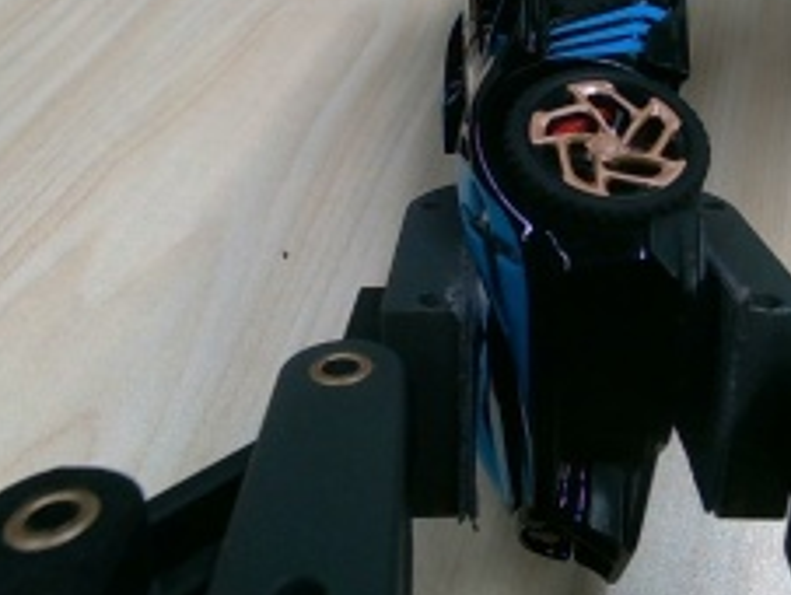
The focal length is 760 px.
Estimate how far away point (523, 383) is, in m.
0.079
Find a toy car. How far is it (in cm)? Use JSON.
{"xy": [575, 138], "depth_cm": 7.3}
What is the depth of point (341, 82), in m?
0.180
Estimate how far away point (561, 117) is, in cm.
7.4
